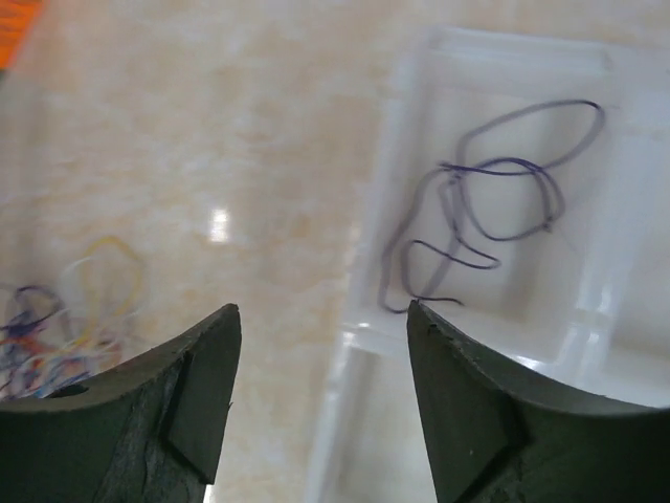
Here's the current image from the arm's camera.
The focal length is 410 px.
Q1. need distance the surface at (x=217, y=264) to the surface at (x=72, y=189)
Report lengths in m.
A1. 0.155 meters

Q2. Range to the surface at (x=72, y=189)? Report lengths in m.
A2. 0.358 meters

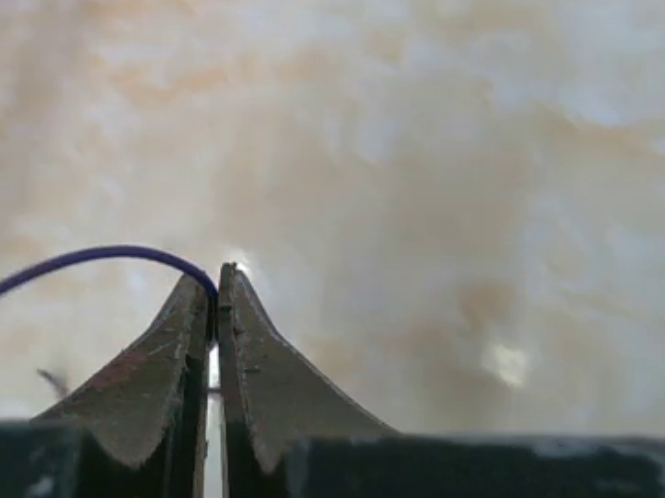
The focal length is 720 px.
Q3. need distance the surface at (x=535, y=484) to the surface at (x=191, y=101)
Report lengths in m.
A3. 0.210 meters

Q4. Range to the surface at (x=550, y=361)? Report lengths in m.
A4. 0.183 meters

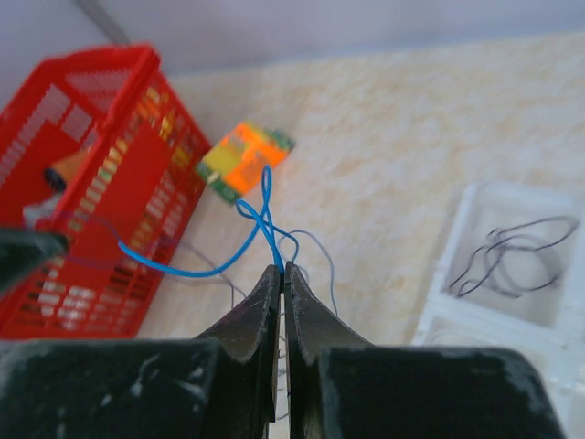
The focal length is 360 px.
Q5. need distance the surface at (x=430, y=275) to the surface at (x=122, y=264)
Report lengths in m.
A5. 0.440 meters

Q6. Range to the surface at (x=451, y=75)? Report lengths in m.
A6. 0.579 meters

